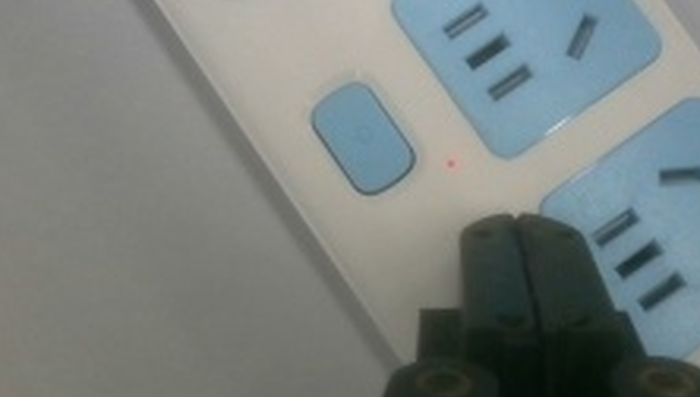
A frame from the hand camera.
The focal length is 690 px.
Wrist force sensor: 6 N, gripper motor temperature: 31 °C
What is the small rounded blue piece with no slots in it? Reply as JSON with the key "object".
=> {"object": "switch"}
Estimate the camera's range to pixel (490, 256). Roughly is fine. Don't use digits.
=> eighty-four millimetres
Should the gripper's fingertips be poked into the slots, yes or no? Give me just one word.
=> No
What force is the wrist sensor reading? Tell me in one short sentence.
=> The wrist force sensor is reading 6 N.
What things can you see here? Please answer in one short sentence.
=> I can see a white power strip with blue sockets and a blue button, a small red light, and a dark gripper over a grey surface.
